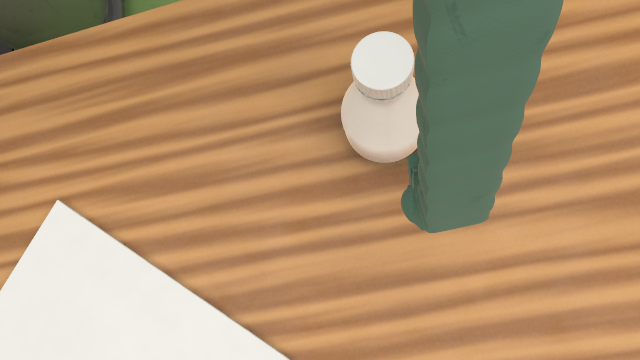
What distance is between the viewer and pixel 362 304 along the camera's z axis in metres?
0.322

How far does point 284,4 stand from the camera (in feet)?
1.232

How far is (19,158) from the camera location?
0.394 meters

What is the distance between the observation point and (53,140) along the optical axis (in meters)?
0.391

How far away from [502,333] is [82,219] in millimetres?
353

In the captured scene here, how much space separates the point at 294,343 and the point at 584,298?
212 mm

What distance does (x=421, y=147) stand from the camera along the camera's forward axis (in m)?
0.146

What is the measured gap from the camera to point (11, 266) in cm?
37.6

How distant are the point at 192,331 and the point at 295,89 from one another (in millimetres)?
215

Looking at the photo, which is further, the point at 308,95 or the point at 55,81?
the point at 55,81

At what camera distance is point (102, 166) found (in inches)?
14.89

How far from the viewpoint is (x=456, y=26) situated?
0.088 m

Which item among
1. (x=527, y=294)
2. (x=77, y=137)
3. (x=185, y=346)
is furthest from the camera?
(x=77, y=137)

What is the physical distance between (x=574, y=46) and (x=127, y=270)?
0.402m

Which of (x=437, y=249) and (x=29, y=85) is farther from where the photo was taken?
(x=29, y=85)

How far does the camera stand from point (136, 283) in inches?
13.83

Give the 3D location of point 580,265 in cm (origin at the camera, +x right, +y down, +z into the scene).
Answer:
(18.6, 6.1, 30.2)

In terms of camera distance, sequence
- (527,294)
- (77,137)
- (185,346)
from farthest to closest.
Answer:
(77,137) > (185,346) > (527,294)

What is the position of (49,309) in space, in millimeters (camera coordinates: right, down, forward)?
(-230, 110, 360)

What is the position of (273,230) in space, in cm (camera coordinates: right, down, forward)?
(-3.8, 4.1, 34.3)

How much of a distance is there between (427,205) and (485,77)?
74 millimetres

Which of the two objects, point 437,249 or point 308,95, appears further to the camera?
point 308,95

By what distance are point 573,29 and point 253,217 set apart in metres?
0.294
